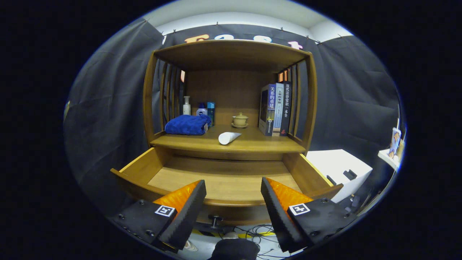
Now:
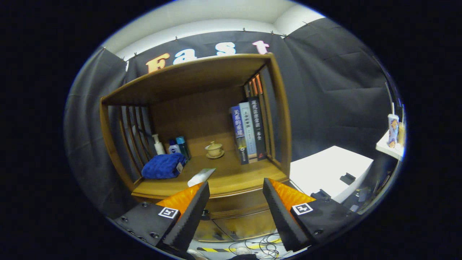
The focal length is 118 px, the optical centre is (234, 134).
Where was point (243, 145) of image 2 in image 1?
[271, 118]
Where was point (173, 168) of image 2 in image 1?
[201, 125]
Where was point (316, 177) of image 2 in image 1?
[324, 166]
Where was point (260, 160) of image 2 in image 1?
[281, 136]
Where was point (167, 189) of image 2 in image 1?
[190, 142]
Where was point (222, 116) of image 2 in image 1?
[254, 94]
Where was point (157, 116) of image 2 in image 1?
[193, 82]
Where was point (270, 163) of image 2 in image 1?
[290, 139]
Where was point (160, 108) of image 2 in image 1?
[198, 75]
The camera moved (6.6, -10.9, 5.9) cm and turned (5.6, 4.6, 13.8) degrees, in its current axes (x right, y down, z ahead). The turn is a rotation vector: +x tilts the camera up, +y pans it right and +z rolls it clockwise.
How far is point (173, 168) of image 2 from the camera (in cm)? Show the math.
Same point in image 1: (201, 125)
Lens distortion: too large to triangulate
Depth ~ 39.7 cm
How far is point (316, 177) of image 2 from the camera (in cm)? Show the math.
Same point in image 1: (324, 166)
Lens distortion: too large to triangulate
Depth ~ 43.1 cm
